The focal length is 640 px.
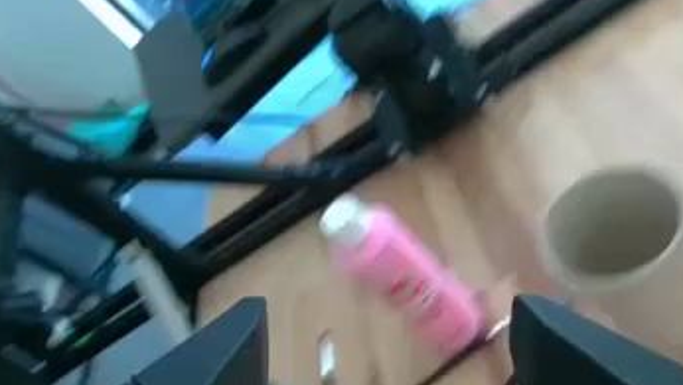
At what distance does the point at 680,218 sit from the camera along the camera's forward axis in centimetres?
34.6

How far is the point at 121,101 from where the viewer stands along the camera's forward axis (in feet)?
12.214

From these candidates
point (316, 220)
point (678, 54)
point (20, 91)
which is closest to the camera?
point (678, 54)

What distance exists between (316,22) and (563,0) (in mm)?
387

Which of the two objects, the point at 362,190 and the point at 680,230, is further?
the point at 362,190

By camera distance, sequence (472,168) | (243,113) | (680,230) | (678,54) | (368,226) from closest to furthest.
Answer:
(680,230) → (368,226) → (678,54) → (472,168) → (243,113)

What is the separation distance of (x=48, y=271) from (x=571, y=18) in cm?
280.2

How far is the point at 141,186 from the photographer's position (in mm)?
699

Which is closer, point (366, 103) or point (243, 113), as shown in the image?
point (366, 103)

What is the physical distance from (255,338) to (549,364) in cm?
4.1

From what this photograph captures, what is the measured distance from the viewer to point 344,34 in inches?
24.91

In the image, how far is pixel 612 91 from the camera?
575 mm

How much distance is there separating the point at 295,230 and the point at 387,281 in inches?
12.61

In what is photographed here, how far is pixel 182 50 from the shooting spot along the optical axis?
120.7 cm

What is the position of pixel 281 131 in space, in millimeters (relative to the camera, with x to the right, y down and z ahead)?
(-85, -87, 913)

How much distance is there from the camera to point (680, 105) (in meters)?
0.521

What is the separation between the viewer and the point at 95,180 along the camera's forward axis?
2.256 feet

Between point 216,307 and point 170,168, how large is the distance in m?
0.174

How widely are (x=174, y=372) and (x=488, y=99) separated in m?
0.639

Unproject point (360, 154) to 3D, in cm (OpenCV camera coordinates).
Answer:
(2.1, -4.1, 71.7)

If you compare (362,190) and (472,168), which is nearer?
(472,168)

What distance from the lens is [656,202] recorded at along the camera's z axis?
373 mm

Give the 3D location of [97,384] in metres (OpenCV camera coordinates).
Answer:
(-0.946, 0.743, 2.453)
